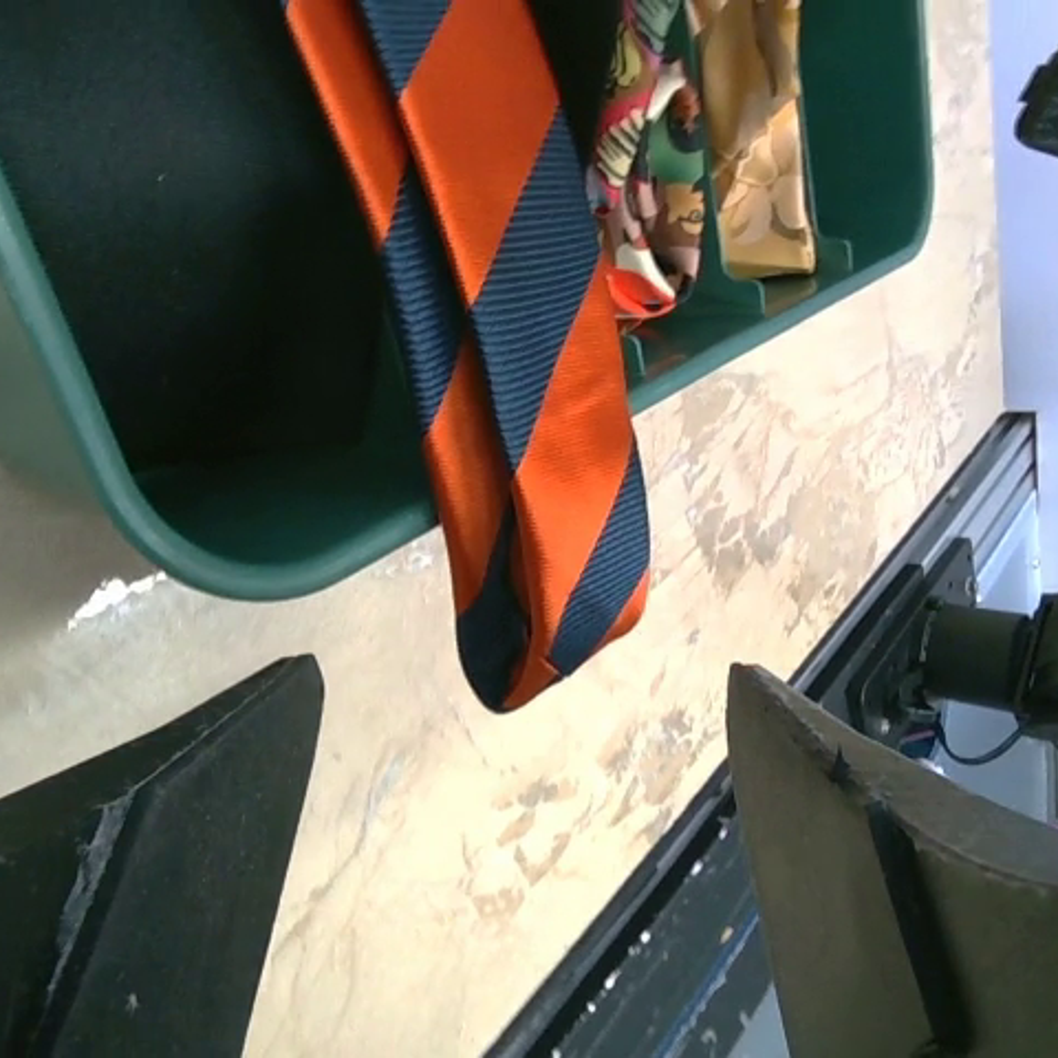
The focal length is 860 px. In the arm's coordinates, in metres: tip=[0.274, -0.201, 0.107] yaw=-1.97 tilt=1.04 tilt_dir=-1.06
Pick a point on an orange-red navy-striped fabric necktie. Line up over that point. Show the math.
Orange-red navy-striped fabric necktie: pixel (437, 93)
Going straight down, the gripper lands at: (469, 664)
Error right in the picture ≈ -0.015 m
Error up in the picture ≈ 0.093 m
Picture right, in the arm's axes = (cos(yaw), sin(yaw)) = (cos(-1.97), sin(-1.97)) = (-0.389, -0.921)
Picture up, in the arm's axes = (-sin(yaw), cos(yaw)) = (0.921, -0.389)
Move = error right · picture right + error up · picture up = -0.015 · (-0.389, -0.921) + 0.093 · (0.921, -0.389) = (0.091, -0.022) m
New position = tip + move = (0.274, -0.201) + (0.091, -0.022) = (0.365, -0.223) m
Length of the move = √(0.091² + (-0.022)²) = 0.094 m
Lined up before moving (within 0.02 m)? 0.094 ≥ 0.02, so no
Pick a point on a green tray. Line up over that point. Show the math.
Green tray: pixel (267, 523)
Going straight down, the gripper lands at: (469, 664)
Error right in the picture ≈ -0.030 m
Error up in the picture ≈ 0.027 m
Picture right, in the arm's axes = (cos(yaw), sin(yaw)) = (cos(-1.97), sin(-1.97)) = (-0.389, -0.921)
Picture up, in the arm's axes = (-sin(yaw), cos(yaw)) = (0.921, -0.389)
Move = error right · picture right + error up · picture up = -0.030 · (-0.389, -0.921) + 0.027 · (0.921, -0.389) = (0.037, 0.017) m
New position = tip + move = (0.274, -0.201) + (0.037, 0.017) = (0.311, -0.184) m
Length of the move = √(0.037² + 0.017²) = 0.041 m
Lined up before moving (within 0.02 m)? 0.041 ≥ 0.02, so no
